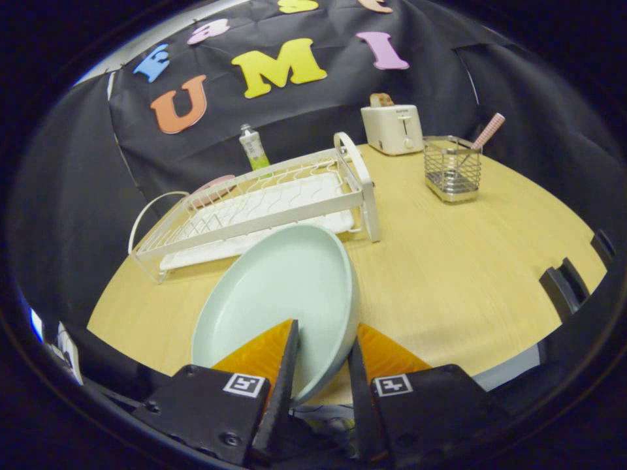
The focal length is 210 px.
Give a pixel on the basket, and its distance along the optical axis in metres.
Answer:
[452,170], 0.255 metres

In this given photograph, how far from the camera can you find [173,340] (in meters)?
0.193

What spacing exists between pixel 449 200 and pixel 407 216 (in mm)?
81

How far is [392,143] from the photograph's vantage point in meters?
0.485

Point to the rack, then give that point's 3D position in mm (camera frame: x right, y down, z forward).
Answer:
[266,202], at (-98, -77, 428)

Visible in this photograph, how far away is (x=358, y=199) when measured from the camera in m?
0.218

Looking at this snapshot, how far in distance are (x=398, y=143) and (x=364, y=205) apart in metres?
0.386

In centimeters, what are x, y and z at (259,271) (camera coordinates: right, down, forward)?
(-5.9, 4.6, 22.1)

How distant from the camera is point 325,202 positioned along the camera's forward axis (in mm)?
222

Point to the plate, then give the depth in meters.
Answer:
(282, 294), 0.189 meters

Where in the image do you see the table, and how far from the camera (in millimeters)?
[462,274], 173 millimeters

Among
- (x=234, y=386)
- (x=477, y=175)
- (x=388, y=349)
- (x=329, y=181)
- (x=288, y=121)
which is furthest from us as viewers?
(x=288, y=121)

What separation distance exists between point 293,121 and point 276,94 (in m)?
0.162

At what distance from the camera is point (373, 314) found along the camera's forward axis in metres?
0.172

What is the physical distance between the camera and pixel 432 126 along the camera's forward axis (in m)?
0.701

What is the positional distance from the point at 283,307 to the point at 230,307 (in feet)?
0.234

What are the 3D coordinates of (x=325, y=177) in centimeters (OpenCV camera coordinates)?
(2.6, -14.9, 46.4)

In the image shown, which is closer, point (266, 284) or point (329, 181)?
point (266, 284)

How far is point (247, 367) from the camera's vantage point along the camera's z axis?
0.080 metres

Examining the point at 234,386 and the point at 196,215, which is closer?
the point at 234,386

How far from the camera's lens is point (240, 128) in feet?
2.332
